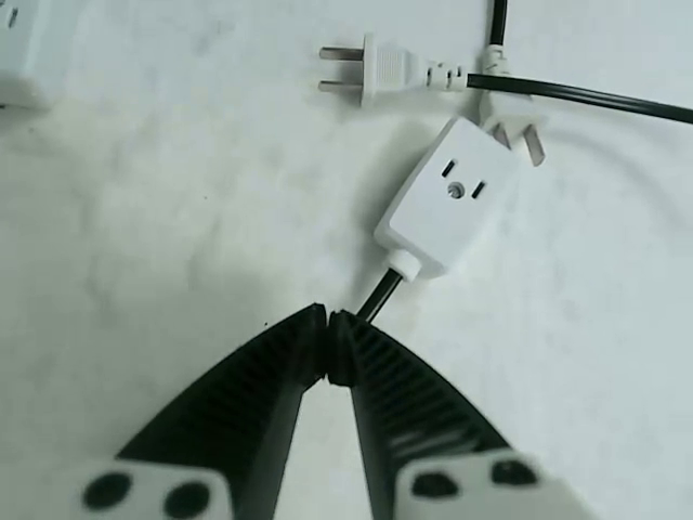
Between the spot at (x=389, y=347) and the loose plug located at (x=381, y=67), the one lying at greater depth is the loose plug located at (x=381, y=67).
As the crow flies, the spot at (x=467, y=377) to the loose plug located at (x=381, y=67) is 11.4 cm.
Relative to the camera, the spot at (x=34, y=236) sits at a depth of 15.7 cm.
The distance from the camera to the spot at (x=585, y=395) is 17.5 cm.
The distance between the camera and the spot at (x=467, y=377) comes out to 17.0 cm.
Between the spot at (x=34, y=83) and the spot at (x=593, y=273), the more distant from the lens is the spot at (x=593, y=273).
